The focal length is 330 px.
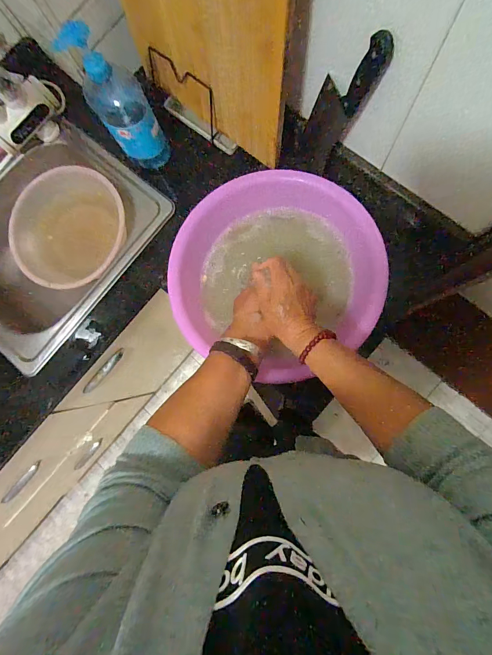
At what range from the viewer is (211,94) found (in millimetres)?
547

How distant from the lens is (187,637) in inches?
5.97

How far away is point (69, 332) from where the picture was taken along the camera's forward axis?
624 millimetres

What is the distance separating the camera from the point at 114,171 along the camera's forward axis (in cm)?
66.0

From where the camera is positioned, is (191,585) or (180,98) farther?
(180,98)

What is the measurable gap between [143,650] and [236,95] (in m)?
0.626

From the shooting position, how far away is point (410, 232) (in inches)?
22.64

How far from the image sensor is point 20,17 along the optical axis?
2.004 feet

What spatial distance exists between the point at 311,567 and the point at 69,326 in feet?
1.918

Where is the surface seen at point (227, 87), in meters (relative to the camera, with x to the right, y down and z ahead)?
(-0.030, -0.377, 0.511)

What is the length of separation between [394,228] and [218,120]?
1.215 feet

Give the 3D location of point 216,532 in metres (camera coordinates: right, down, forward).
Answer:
(-0.019, 0.129, 0.205)

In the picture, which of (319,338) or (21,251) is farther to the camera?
(21,251)

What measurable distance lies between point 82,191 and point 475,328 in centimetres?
85.8

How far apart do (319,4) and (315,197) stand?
23.3 cm

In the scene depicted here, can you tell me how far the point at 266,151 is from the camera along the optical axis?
0.571m

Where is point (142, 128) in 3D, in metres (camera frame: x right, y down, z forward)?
(-0.180, -0.346, 0.568)

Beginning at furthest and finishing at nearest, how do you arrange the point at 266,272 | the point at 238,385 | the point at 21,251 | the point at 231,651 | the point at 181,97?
the point at 21,251, the point at 181,97, the point at 266,272, the point at 238,385, the point at 231,651

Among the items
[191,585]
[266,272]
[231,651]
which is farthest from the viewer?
[266,272]

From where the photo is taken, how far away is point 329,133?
0.551 meters

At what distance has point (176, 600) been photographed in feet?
0.549

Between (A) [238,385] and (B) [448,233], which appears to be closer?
(A) [238,385]

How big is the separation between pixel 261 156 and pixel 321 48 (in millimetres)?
174
